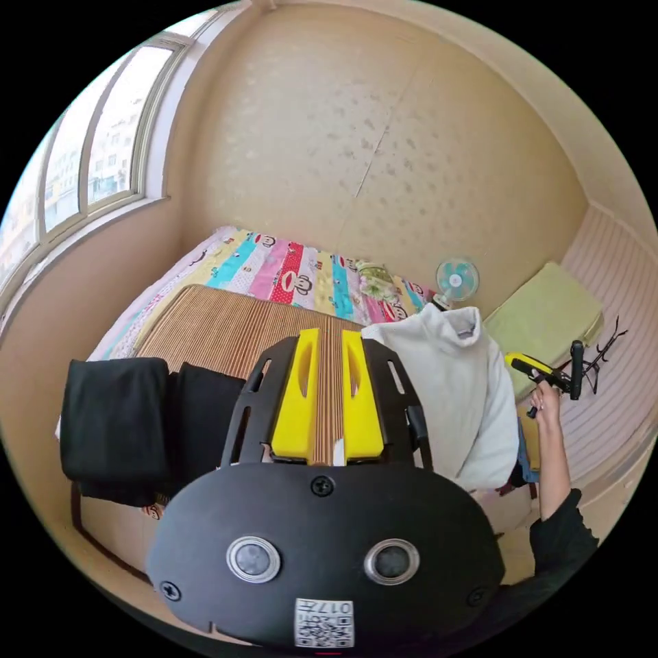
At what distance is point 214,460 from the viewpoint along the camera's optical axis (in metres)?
0.400

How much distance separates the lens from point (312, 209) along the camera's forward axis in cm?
135.0

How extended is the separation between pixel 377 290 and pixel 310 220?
0.792m

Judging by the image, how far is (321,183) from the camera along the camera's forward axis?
3.970 feet

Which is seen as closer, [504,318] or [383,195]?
[383,195]

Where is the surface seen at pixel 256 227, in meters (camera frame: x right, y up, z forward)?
(-0.657, 0.922, 1.424)

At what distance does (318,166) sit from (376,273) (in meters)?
0.964

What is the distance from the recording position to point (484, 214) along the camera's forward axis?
1.220 m

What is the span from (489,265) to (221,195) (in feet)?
8.613

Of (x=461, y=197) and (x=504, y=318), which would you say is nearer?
(x=461, y=197)

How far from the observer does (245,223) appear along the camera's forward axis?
1.393m

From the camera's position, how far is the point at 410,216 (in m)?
1.352

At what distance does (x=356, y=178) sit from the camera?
1183 millimetres

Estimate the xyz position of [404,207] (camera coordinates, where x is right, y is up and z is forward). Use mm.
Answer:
(579, 1046, 1306)

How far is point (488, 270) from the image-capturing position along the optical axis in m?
1.577

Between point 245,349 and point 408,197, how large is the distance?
1.601 meters

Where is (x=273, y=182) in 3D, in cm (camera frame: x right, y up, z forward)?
(-46.7, 119.5, 118.4)

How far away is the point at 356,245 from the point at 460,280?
0.939 metres

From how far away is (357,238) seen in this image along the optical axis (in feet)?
4.950

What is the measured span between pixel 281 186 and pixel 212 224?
2.340 ft
